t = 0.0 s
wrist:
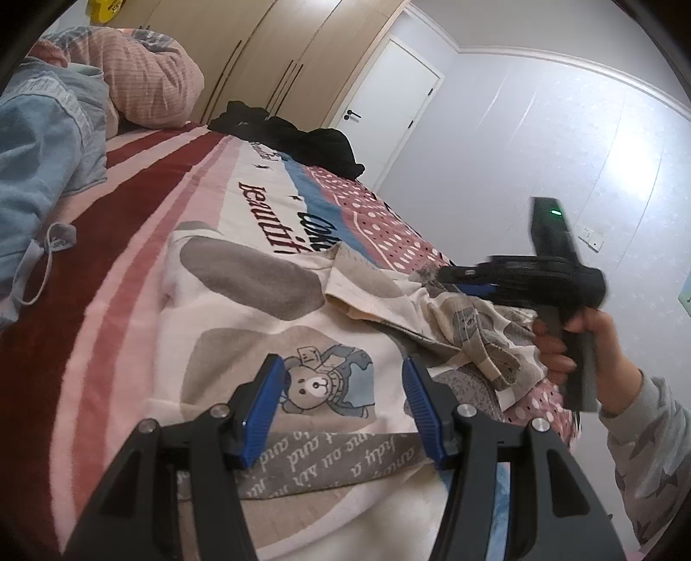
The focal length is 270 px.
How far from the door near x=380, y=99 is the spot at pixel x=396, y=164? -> about 0.77 metres
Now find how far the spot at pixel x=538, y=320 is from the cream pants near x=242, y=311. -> about 0.25 metres
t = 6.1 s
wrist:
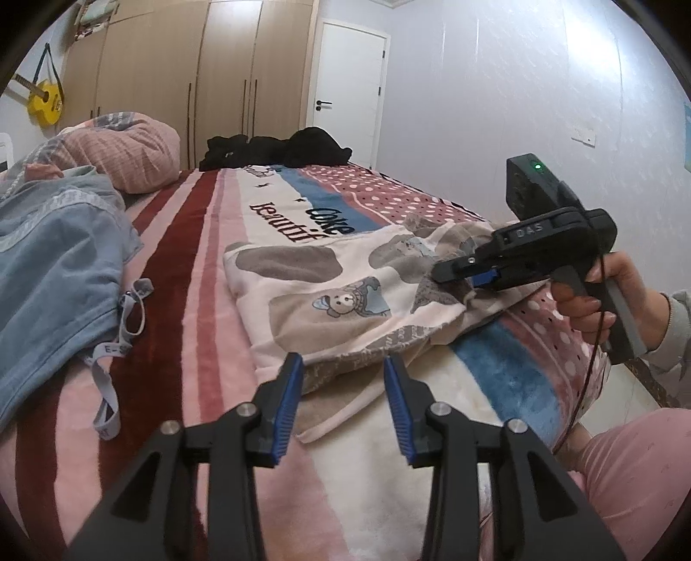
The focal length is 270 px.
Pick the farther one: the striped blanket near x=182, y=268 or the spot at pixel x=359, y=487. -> the striped blanket near x=182, y=268
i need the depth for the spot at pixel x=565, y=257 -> about 0.16 metres
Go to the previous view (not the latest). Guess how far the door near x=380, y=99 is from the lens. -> about 2.19 metres
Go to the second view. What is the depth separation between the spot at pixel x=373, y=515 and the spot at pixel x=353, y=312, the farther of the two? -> about 0.10 metres
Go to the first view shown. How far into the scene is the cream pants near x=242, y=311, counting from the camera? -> about 0.13 metres
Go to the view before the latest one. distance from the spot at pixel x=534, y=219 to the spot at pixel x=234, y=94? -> about 1.96 metres
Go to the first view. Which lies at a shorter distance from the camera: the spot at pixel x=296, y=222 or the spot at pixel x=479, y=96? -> the spot at pixel x=296, y=222
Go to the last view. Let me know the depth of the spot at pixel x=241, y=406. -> about 0.08 metres
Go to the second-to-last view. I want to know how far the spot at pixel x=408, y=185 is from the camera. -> about 2.48 metres
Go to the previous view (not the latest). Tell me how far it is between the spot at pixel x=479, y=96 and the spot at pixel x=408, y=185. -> about 1.24 metres
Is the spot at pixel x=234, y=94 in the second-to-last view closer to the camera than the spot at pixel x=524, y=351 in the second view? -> nope
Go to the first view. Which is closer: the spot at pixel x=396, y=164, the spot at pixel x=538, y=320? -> the spot at pixel x=538, y=320
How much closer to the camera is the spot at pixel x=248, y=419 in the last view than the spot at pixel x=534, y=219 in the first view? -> 0.15 metres
